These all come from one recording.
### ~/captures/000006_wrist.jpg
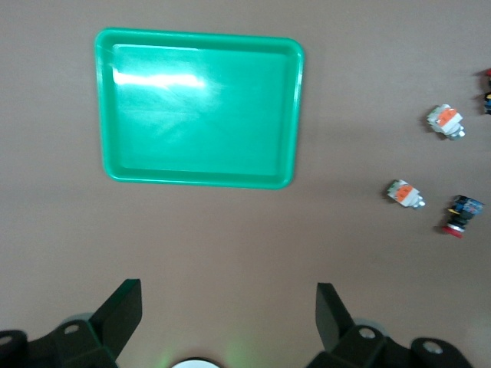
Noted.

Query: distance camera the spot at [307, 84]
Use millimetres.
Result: 516 millimeters
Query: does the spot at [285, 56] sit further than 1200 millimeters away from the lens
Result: no
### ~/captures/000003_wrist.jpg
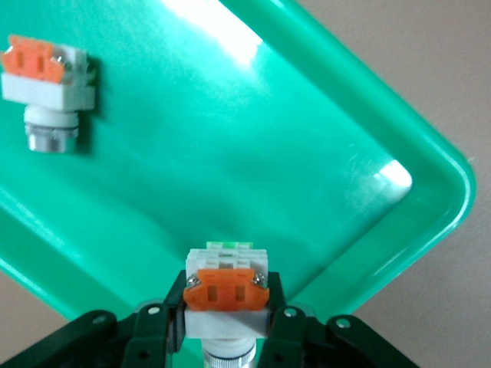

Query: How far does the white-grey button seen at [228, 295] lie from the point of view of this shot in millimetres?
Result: 126 millimeters
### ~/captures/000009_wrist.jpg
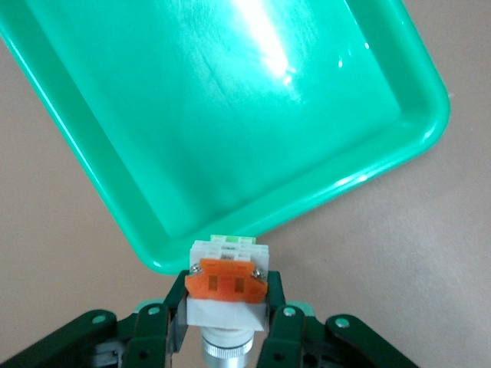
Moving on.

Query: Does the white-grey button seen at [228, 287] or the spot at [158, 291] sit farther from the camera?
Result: the spot at [158, 291]
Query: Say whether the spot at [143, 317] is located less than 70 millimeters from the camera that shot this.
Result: no
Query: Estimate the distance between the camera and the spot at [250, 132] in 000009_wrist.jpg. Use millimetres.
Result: 232 millimeters
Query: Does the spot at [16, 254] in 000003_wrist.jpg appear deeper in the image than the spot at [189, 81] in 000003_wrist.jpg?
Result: yes
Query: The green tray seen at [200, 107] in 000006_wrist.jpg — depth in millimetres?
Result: 523 millimeters
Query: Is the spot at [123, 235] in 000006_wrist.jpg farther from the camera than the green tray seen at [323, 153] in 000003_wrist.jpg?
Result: yes
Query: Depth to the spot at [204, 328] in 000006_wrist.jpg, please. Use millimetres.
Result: 654 millimeters
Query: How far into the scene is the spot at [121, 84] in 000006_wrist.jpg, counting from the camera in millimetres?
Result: 509 millimeters
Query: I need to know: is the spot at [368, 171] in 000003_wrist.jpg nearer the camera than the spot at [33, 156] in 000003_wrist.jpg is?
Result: yes
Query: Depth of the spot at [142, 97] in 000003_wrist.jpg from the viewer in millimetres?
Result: 185 millimeters
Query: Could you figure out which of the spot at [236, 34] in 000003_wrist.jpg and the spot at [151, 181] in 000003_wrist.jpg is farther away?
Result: the spot at [151, 181] in 000003_wrist.jpg
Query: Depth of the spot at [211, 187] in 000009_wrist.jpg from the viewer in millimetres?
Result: 247 millimeters
